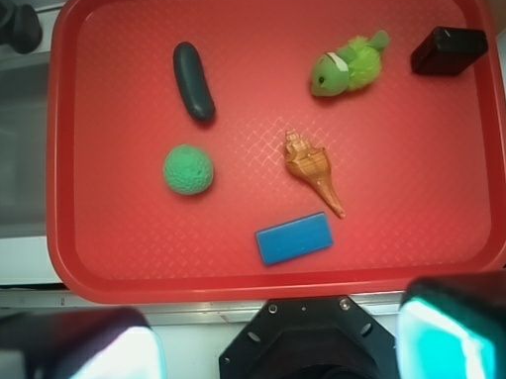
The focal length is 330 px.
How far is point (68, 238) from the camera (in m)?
0.275
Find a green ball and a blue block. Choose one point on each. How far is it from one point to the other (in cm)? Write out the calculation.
Green ball: at (188, 168), depth ~ 25.4 cm
Blue block: at (294, 238), depth ~ 27.5 cm
Gap in the image plane ~ 10.0 cm
Depth gap = 27.5 - 25.4 = 2.1 cm
Distance = sqrt(gap in the image plane**2 + depth gap**2) = sqrt(10.0**2 + 2.1**2) = 10.2 cm
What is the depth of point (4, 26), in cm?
25.7
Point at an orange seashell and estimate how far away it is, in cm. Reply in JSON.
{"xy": [314, 169], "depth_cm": 26.7}
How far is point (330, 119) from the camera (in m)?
0.296
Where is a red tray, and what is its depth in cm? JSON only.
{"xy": [72, 167], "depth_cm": 28.4}
